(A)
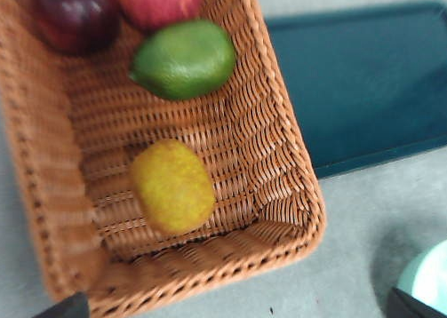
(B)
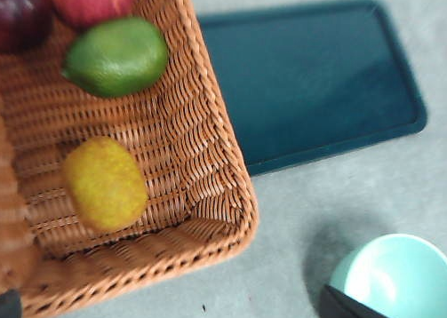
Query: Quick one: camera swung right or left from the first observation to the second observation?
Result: right
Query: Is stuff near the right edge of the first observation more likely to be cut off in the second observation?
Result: no
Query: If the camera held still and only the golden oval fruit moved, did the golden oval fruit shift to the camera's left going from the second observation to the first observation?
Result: no
